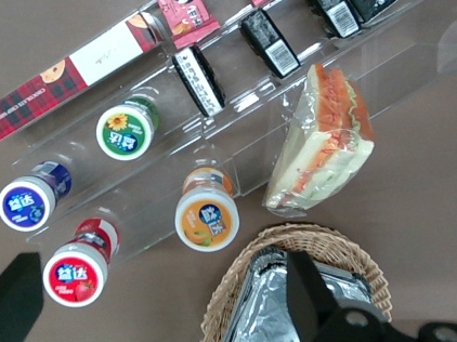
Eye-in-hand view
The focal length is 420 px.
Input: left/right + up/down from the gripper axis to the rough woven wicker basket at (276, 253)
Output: 11.2 cm right and 17.4 cm down
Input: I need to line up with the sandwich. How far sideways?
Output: 10.7 cm right
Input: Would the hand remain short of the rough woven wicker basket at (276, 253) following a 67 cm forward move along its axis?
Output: No
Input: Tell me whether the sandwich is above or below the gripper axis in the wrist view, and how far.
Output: 0.8 cm up
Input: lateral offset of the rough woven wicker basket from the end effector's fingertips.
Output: 11.2 cm right
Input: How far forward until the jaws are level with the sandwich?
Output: ~17.3 cm
